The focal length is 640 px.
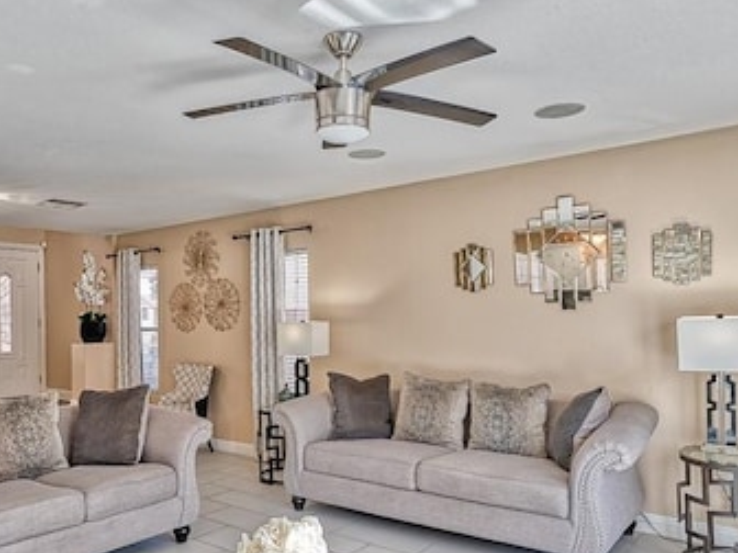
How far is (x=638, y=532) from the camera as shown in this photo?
14.2 feet

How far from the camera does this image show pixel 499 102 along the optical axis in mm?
3567

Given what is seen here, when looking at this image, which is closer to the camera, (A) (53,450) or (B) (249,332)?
(A) (53,450)

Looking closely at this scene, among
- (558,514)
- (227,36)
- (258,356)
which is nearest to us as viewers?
(227,36)

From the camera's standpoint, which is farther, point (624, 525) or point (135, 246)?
point (135, 246)

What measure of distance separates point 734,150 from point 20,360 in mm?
7614

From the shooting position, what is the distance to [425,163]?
193 inches

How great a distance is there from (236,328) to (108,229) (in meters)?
2.23

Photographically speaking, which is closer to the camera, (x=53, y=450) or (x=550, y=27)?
(x=550, y=27)

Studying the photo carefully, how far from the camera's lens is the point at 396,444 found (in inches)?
179

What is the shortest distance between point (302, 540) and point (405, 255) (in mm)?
3717

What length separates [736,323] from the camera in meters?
3.71

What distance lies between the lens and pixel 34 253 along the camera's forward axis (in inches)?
310

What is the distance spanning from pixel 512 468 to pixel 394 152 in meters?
2.20

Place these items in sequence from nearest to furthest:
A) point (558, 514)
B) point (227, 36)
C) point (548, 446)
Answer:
point (227, 36), point (558, 514), point (548, 446)

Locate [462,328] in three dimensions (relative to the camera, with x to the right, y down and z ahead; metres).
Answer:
(0.70, 0.42, 5.20)

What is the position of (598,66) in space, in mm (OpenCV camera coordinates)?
(1002, -929, 3157)

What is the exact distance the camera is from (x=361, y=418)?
4801 millimetres

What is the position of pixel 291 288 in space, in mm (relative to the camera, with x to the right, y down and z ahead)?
(-785, 128, 6224)

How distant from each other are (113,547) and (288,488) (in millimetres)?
1526

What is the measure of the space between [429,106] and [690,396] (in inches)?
111

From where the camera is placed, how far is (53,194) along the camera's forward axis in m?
5.41

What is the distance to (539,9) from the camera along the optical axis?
2.55 metres
